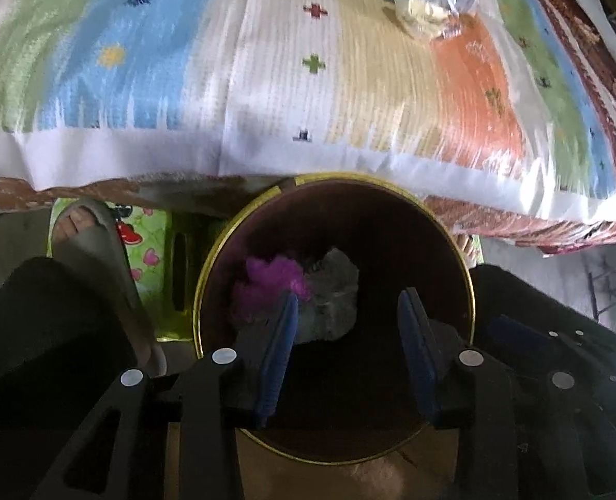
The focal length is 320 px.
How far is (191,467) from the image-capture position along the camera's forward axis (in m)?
0.05

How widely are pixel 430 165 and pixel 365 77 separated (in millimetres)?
95

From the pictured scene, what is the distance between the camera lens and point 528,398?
0.196ft

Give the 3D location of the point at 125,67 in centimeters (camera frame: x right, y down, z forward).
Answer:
(-12.6, -11.5, 15.9)

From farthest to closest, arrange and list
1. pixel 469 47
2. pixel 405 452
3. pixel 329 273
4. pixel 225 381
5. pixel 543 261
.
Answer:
1. pixel 543 261
2. pixel 329 273
3. pixel 405 452
4. pixel 469 47
5. pixel 225 381

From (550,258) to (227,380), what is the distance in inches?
55.44

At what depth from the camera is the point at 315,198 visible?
0.906 feet

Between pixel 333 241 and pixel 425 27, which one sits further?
pixel 333 241

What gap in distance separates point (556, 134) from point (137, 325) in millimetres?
606

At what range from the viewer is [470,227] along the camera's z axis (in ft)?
1.12

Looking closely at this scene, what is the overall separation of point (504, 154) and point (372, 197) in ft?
0.47

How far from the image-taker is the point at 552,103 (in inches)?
11.66

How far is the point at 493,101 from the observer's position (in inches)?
9.78

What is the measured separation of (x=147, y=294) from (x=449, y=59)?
1.602ft

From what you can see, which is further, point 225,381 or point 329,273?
point 329,273

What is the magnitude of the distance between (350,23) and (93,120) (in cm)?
20.7

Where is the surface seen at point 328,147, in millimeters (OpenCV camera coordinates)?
(14, -74, 219)

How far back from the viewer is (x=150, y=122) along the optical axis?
177 mm

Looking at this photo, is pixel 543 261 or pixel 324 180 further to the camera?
pixel 543 261

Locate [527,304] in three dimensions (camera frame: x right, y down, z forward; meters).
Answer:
(0.251, 0.070, 0.302)

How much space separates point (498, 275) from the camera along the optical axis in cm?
35.4

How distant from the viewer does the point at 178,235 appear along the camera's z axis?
1.622 feet

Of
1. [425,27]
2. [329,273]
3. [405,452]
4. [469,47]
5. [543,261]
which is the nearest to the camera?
[425,27]
